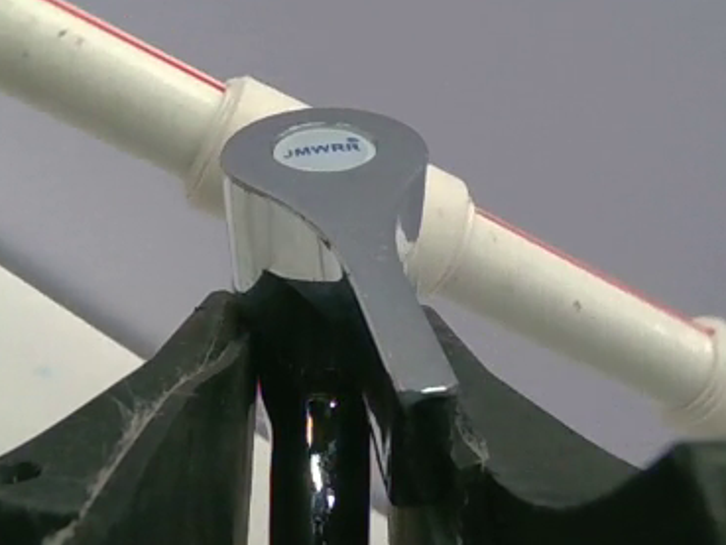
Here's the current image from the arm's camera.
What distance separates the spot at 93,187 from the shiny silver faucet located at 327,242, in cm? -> 58.8
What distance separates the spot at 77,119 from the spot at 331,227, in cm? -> 9.0
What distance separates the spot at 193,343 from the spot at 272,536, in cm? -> 3.1
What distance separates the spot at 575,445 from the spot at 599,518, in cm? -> 4.4
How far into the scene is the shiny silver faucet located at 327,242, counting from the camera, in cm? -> 11.8
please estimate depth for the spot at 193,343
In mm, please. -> 119
